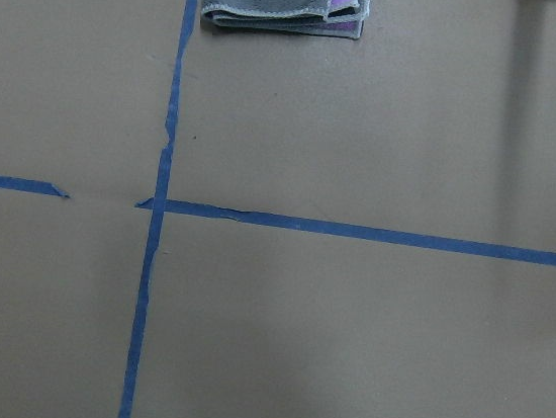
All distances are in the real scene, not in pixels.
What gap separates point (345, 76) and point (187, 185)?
0.511 feet

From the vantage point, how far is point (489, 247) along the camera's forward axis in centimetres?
37.1

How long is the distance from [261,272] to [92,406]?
0.561ft

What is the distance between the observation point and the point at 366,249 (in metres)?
0.37

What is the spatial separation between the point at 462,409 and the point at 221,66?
331mm

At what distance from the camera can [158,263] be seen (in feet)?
1.23

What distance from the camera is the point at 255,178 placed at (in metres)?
0.38

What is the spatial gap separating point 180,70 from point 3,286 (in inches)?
8.96

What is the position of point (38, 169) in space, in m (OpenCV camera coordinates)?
(-0.196, -0.032, 0.380)

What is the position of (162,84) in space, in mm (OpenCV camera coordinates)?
(-95, -102, 380)

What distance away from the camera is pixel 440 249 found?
37.2cm

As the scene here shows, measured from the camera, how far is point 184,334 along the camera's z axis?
37.4cm

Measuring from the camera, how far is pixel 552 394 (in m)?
0.37

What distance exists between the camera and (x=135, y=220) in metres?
0.38

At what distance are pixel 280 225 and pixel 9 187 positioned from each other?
0.737ft

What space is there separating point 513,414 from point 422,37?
30.4cm

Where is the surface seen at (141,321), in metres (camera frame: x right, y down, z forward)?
(-0.110, 0.090, 0.374)

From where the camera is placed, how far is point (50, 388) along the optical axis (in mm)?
374
